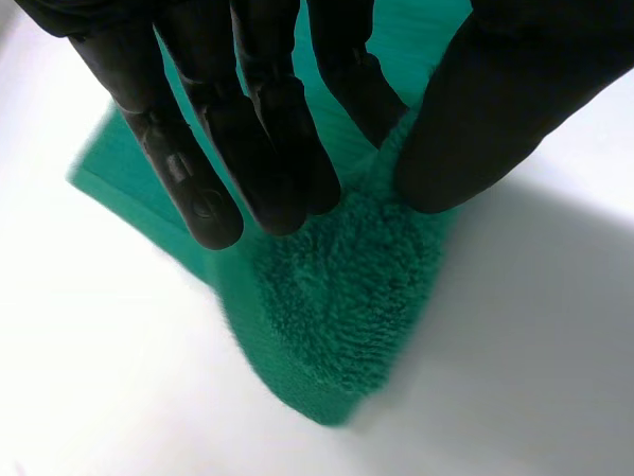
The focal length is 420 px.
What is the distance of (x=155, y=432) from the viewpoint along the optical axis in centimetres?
27.9

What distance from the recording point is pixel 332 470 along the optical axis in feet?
0.74

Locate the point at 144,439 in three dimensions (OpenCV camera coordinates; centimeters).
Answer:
(-11.7, 13.7, 28.0)

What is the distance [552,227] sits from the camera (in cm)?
20.3

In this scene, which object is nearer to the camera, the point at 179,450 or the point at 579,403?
the point at 579,403

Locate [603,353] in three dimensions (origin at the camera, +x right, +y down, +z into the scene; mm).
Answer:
(129, 52, 184)

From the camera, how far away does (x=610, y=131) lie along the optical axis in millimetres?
203

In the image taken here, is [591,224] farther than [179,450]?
No

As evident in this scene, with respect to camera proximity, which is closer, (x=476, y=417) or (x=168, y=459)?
(x=476, y=417)

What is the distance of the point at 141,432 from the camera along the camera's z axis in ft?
0.93

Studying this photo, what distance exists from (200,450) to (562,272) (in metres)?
0.23

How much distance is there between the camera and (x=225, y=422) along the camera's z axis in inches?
10.31

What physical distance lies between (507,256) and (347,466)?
139 mm

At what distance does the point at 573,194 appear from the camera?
20.3 centimetres

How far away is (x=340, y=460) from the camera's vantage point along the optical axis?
0.22 metres

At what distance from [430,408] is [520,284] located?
7.6cm

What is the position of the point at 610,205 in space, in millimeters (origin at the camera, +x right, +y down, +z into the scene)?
(141, -16, 196)

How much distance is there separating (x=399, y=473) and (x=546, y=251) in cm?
13.3

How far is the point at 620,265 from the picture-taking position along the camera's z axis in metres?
0.19

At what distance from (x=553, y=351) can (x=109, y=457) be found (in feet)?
0.95

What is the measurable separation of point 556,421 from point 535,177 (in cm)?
11.8
